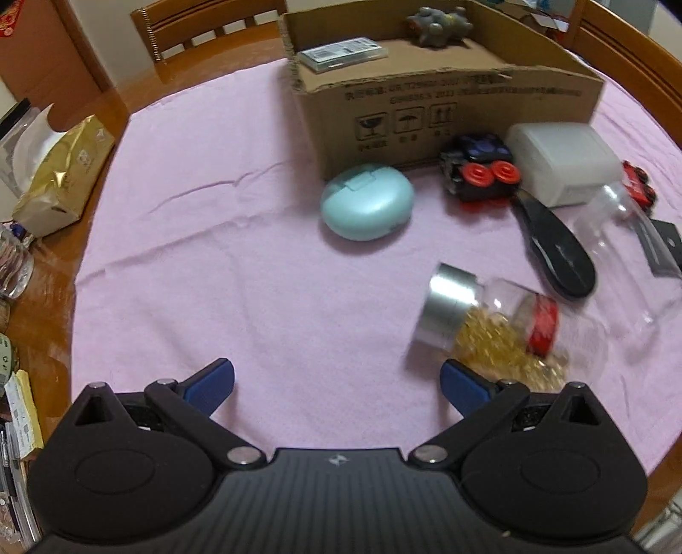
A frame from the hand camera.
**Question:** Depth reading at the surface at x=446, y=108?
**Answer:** About 17.1 cm.

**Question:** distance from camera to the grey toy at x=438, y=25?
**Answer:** About 26.2 cm.

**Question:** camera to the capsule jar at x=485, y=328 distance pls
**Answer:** About 12.1 cm.

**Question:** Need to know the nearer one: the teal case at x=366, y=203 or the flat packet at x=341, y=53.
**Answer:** The teal case.

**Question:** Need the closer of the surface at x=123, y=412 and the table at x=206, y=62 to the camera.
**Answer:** The surface at x=123, y=412.

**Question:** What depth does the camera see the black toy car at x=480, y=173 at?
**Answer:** About 17.2 cm.

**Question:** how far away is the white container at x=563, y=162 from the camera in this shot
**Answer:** About 15.8 cm.

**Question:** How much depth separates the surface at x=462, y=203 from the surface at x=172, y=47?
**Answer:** About 35.5 cm.

